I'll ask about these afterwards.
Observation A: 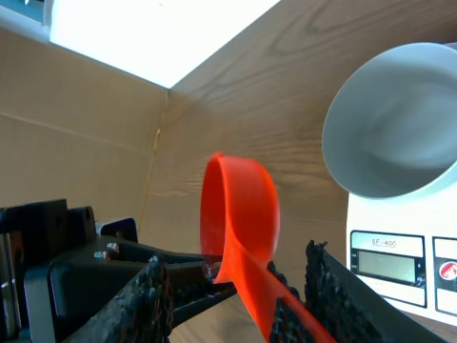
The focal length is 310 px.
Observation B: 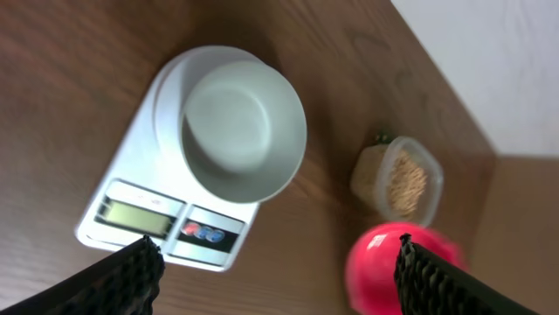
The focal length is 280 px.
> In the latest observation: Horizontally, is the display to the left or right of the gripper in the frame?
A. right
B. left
B
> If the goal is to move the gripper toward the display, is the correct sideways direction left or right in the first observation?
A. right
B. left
A
